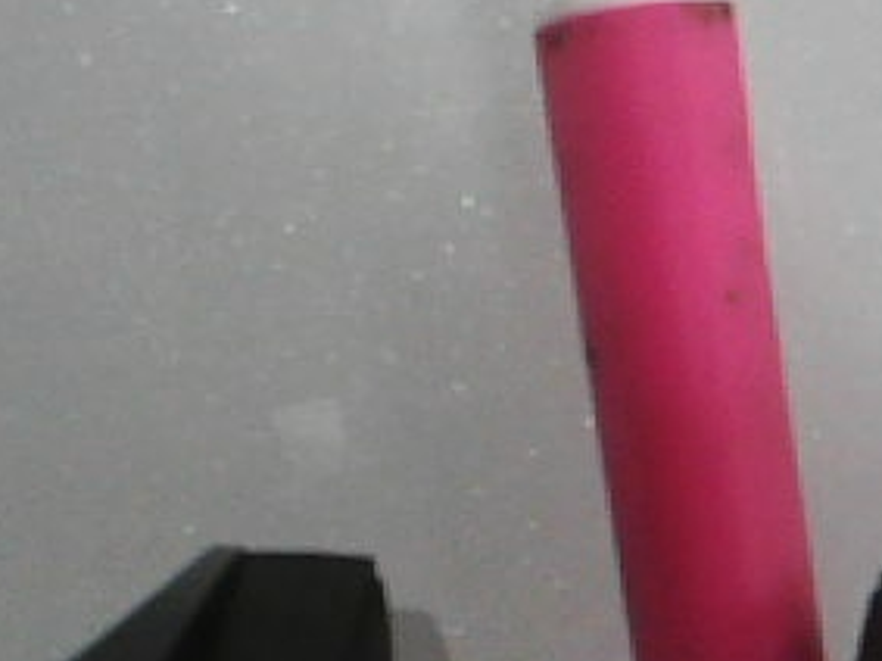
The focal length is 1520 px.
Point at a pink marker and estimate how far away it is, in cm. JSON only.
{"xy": [640, 45], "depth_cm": 10.4}
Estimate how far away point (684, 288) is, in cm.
10.6
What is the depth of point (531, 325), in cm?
12.9
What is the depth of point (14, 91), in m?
0.128
